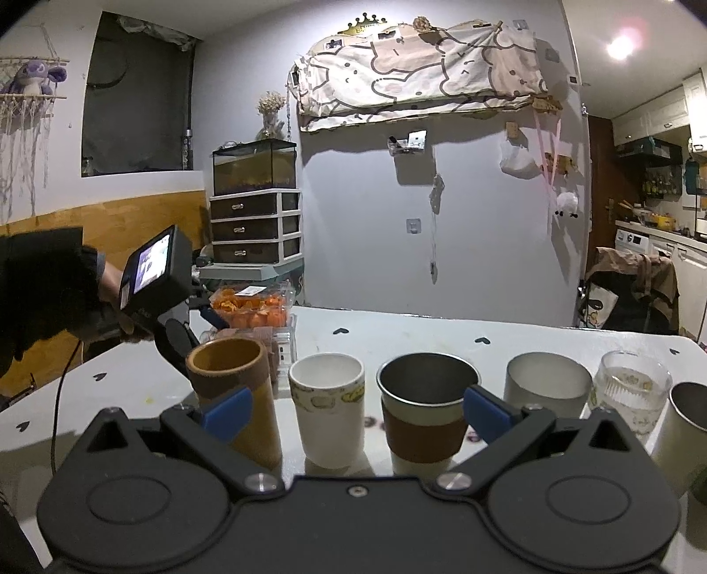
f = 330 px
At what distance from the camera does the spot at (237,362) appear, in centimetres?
29.3 cm.
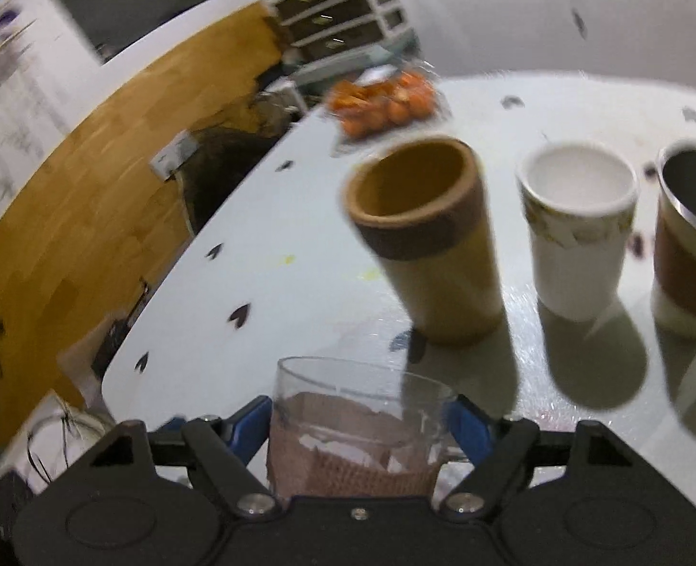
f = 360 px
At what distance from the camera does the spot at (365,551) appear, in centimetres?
4.2 cm.
